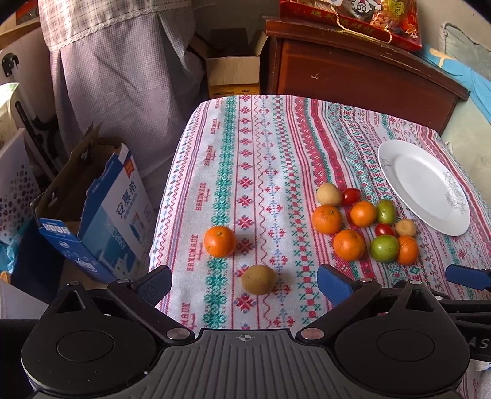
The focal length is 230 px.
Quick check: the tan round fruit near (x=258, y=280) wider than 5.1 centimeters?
no
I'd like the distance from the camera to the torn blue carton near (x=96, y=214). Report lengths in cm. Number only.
34.8
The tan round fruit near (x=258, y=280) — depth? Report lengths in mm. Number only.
178
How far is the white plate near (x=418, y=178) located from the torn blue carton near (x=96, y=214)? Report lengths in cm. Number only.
56.0
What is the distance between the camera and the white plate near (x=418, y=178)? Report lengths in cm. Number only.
29.8
